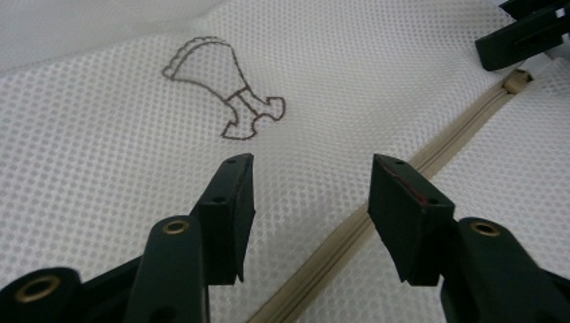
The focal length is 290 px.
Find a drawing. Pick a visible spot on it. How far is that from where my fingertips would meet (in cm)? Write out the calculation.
Where the fingertips would meet: pixel (310, 180), depth ≈ 11.4 cm
Drawing: pixel (225, 101), depth ≈ 17.5 cm
Ahead = object depth − fingertip depth = 17.5 − 11.4 = 6.1 cm
Right of the fingertips ≈ -4.6 cm
Down from the fingertips ≈ -4.3 cm
Straight-line distance = √(ahead² + right² + down²) = √(6.1² + (-4.6)² + (-4.3)²) = 8.8 cm
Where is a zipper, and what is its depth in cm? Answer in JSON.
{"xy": [350, 236], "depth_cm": 13.4}
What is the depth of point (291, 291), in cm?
11.2
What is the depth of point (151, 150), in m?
0.159
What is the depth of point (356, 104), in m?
0.195
